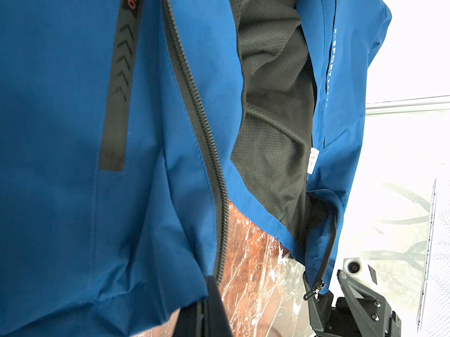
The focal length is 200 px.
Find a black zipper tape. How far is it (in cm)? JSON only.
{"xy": [115, 129], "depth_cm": 9.7}
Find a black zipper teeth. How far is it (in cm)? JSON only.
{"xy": [187, 75], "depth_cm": 9.6}
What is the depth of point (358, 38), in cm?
29.1
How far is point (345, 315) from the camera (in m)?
0.30
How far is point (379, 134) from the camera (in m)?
0.69
